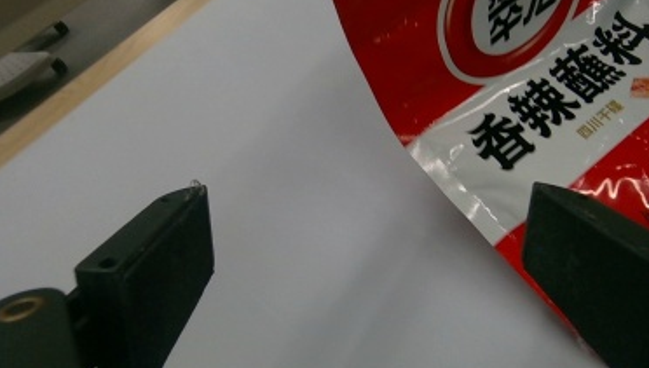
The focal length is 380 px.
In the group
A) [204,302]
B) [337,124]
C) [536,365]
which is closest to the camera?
[536,365]

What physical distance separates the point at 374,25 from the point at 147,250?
0.387 ft

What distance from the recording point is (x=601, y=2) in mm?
186

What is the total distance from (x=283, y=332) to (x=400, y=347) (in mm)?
58

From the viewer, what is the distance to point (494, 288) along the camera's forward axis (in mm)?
181

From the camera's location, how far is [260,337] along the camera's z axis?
0.635 ft

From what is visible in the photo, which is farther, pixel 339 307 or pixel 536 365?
pixel 339 307

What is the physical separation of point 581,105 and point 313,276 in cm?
15.6

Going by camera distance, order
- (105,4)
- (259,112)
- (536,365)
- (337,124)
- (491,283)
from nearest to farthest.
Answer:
1. (536,365)
2. (491,283)
3. (337,124)
4. (259,112)
5. (105,4)

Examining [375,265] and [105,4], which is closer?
[375,265]

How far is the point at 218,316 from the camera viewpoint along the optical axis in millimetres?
204

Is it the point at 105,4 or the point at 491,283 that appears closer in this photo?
the point at 491,283

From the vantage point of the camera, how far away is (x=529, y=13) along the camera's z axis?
17.0 centimetres

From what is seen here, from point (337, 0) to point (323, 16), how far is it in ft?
0.725

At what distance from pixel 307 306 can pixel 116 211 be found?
0.158 metres

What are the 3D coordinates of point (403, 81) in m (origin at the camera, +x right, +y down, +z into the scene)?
(0.034, -0.044, 0.161)

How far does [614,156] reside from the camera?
166 millimetres

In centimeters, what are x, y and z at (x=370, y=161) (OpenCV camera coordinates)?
(2.9, -1.4, 23.9)

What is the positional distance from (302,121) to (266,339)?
0.148m

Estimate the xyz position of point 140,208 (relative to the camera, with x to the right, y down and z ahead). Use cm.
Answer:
(-12.6, 1.7, 26.0)

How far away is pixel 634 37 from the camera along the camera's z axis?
0.184 metres

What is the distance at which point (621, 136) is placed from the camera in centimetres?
16.8

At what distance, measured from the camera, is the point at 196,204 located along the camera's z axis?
0.087m
